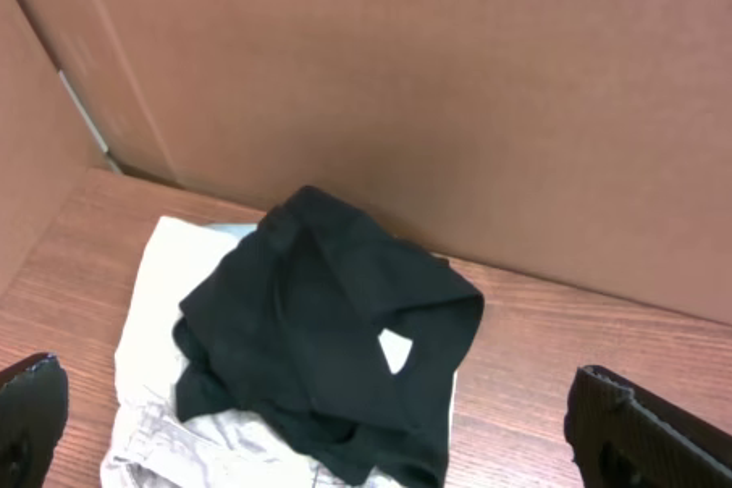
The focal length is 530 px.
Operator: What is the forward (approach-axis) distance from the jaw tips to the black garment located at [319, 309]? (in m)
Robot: 0.237 m
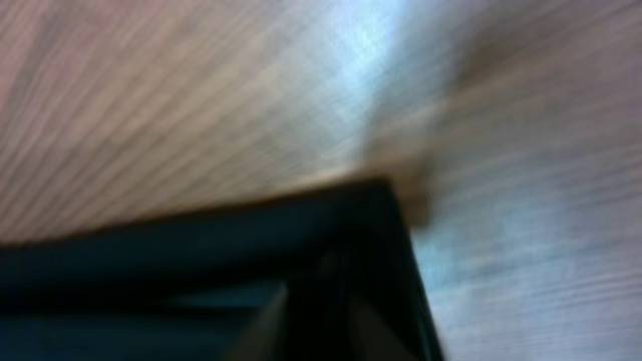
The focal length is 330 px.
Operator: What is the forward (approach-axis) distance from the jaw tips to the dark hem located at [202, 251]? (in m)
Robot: 0.068 m
